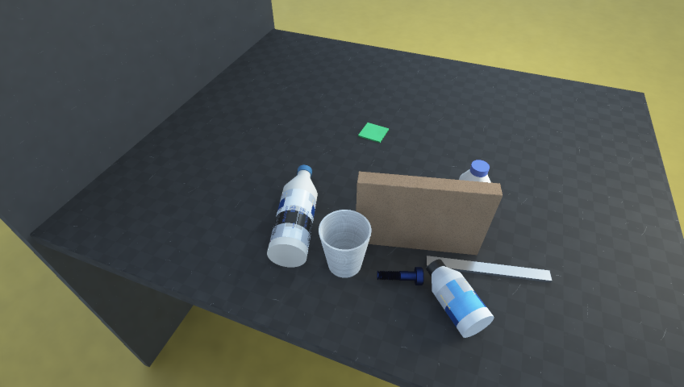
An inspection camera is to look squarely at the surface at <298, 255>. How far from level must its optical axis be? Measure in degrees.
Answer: 0
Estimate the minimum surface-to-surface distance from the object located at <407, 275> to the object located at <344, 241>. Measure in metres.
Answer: 0.03
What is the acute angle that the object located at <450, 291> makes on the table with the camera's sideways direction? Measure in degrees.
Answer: 66
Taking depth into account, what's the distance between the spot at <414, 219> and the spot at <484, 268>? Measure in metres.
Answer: 0.15
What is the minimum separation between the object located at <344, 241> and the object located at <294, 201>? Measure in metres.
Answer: 0.03
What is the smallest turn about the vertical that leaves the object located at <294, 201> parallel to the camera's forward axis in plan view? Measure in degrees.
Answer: 5
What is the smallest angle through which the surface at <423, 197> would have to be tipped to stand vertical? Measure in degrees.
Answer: 0
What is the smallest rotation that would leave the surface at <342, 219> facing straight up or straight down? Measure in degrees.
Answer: 82
